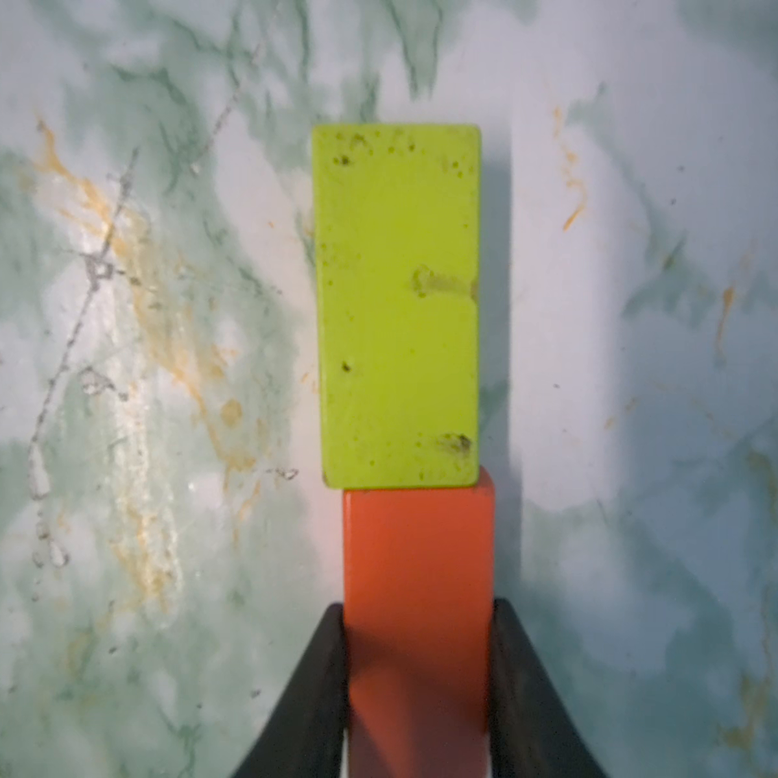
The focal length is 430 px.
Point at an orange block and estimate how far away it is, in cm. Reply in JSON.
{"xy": [416, 533], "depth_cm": 8.1}
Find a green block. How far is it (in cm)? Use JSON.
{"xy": [395, 174], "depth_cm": 7.4}
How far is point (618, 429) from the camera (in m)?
0.10
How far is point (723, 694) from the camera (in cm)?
10.8
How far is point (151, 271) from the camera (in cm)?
8.8
